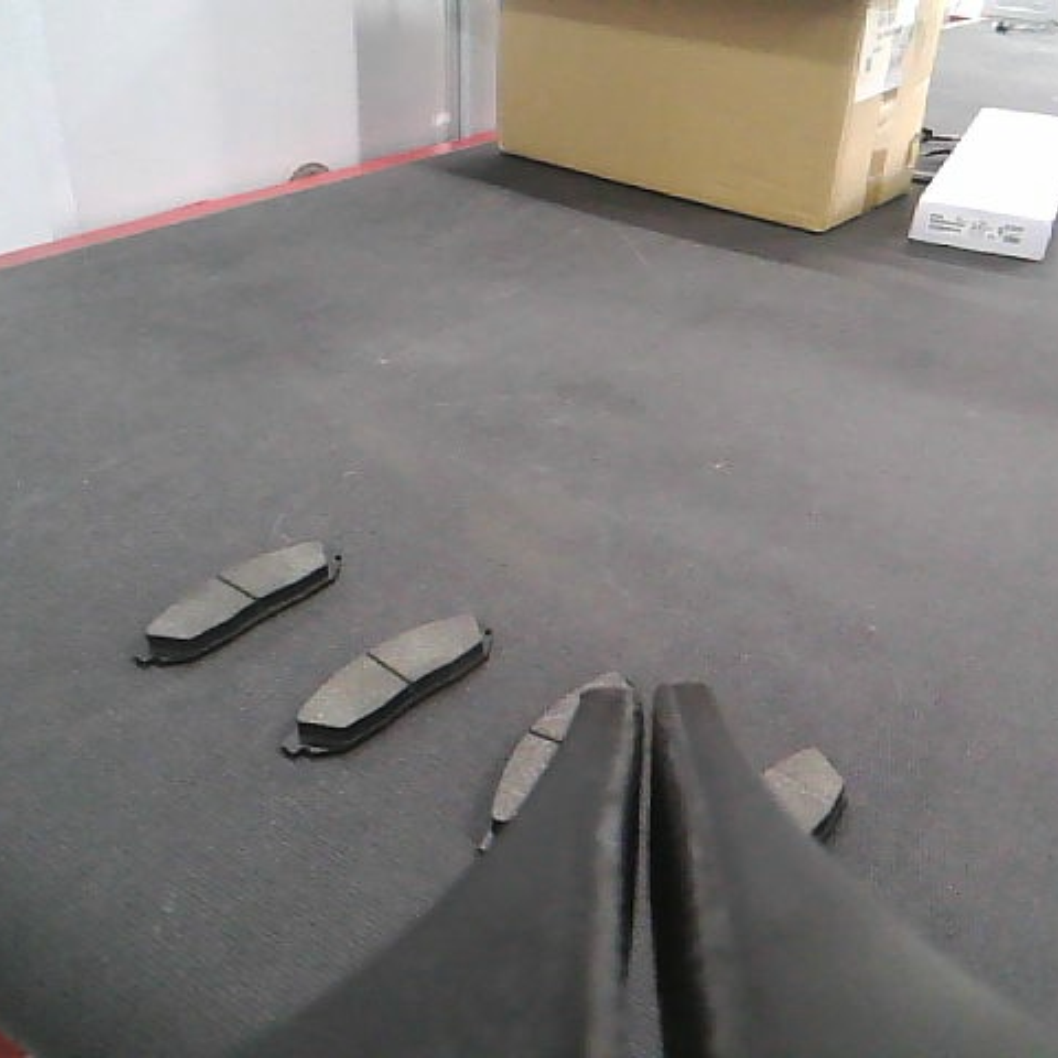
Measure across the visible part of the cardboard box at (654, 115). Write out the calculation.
Physical size ≈ 51.0 cm
Endpoints: (499, 115), (922, 115)
Size in pixels = 922 - 499 = 423 px
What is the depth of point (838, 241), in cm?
117.8
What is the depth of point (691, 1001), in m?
0.078
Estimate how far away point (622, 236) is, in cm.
114.0
